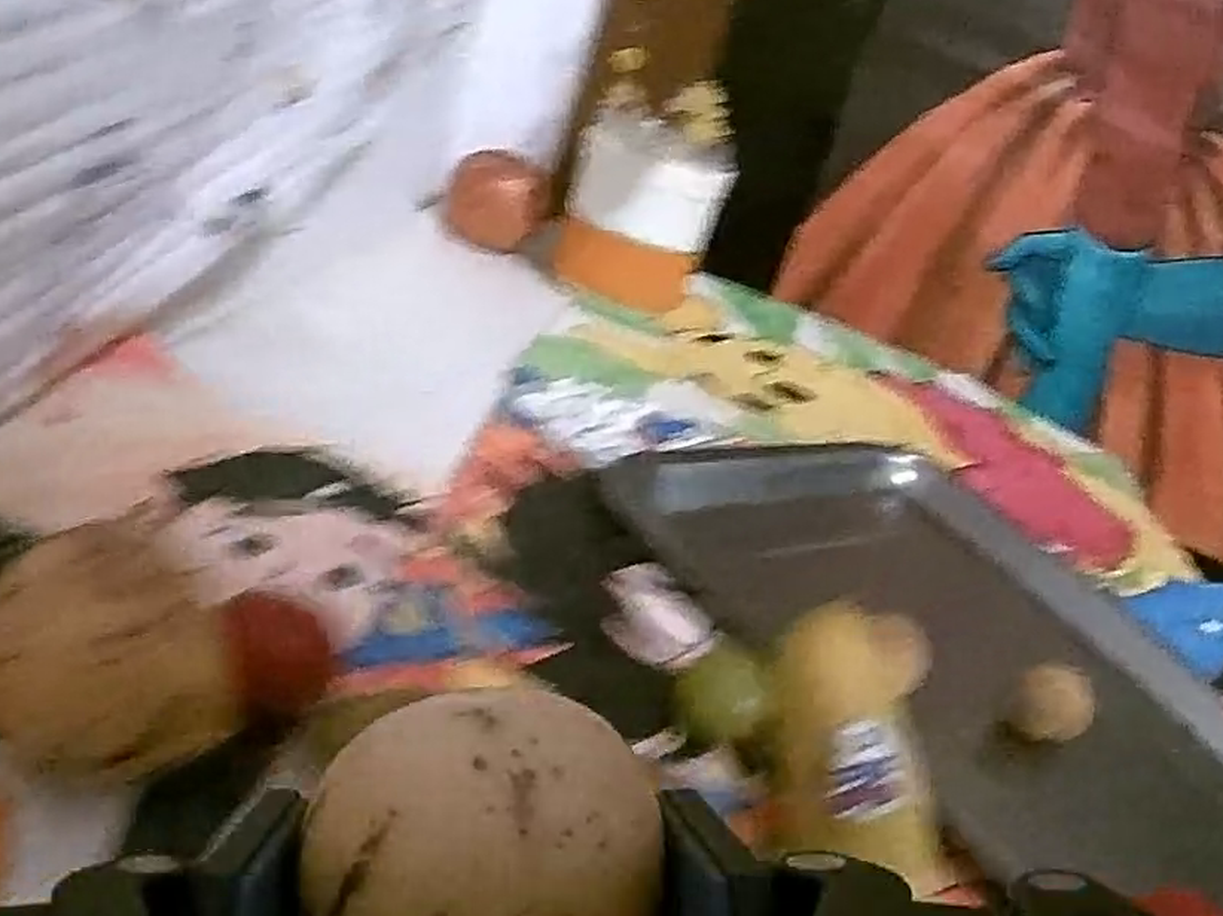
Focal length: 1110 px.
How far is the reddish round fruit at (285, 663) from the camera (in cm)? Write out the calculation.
Actual span ≈ 2.9 cm
Edge pixels: (268, 593), (299, 717)
Apparent span = √((299 - 268)² + (717 - 593)²) = 128 px
Depth = focal length × actual span / apparent span = 1110 × 2.9 / 128 = 25.1 cm
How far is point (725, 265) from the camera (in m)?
0.899
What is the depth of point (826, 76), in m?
0.800
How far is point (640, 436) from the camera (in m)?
0.462
